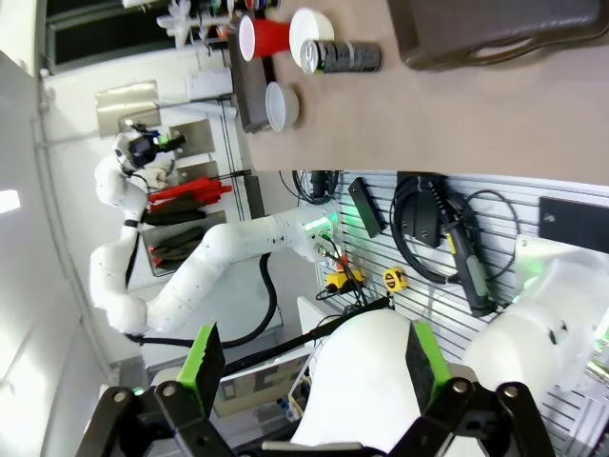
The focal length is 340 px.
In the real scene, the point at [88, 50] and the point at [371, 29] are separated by 478.3cm, point to point.
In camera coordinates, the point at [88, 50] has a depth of 348.0cm.
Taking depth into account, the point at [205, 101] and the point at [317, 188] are 379.7cm apart.
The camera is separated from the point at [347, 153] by 62.3cm.
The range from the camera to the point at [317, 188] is 100.6cm.
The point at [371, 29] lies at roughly 45.7cm from the camera.
